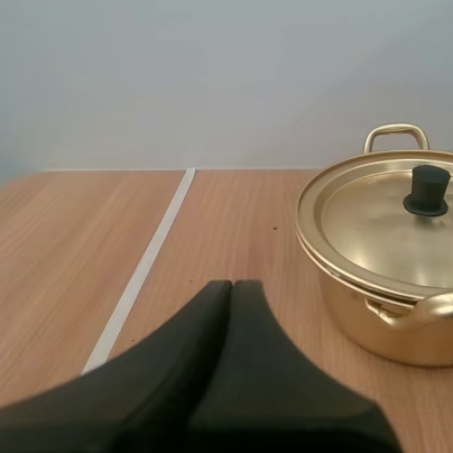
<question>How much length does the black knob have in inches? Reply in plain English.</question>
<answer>About 1.2 in.</answer>
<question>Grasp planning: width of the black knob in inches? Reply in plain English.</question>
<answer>Looks like 0.8 in.</answer>
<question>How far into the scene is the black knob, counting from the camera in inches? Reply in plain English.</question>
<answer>It's 10.3 in away.</answer>
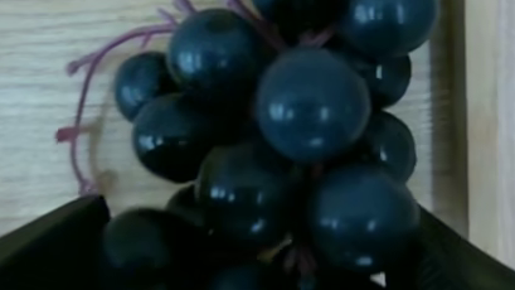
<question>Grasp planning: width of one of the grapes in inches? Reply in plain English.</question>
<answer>Looks like 0.8 in.</answer>
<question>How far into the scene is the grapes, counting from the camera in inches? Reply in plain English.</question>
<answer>It's 3.2 in away.</answer>
